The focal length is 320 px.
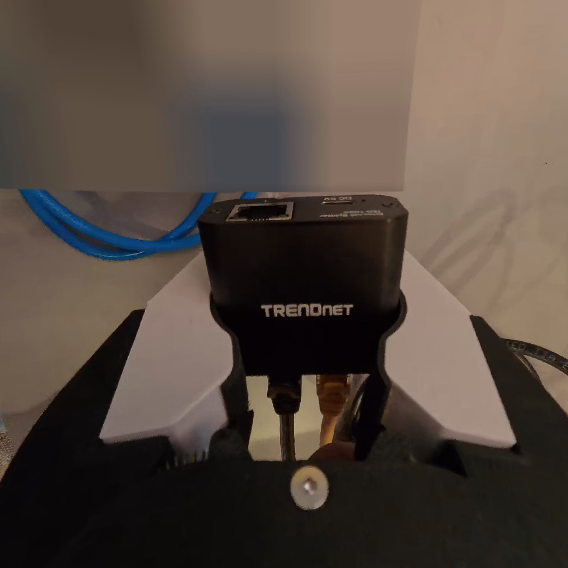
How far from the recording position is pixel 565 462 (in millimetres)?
55

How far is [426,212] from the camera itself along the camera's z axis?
7.04 inches

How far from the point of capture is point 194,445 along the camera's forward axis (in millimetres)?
69

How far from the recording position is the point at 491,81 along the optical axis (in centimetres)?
16.2

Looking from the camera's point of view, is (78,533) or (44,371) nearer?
(78,533)

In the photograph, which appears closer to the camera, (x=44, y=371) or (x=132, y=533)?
(x=132, y=533)

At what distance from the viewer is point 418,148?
17.0 cm

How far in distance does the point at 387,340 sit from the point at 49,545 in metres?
0.07

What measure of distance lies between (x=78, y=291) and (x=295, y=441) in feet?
0.52

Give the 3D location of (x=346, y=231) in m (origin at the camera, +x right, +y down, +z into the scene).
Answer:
(0.016, -0.013, 0.075)

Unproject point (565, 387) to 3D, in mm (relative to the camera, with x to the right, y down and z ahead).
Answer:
(196, 71, 207)

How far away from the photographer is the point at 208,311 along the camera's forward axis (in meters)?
0.09

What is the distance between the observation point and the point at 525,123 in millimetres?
167

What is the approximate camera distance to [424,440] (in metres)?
0.06

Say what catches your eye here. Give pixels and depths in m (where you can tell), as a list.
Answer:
- orange cord (333, 400)
- open port (260, 211): 0.082 m
- black cord (285, 408)

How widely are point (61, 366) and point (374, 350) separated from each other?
190mm

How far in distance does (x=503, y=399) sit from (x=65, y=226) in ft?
0.67
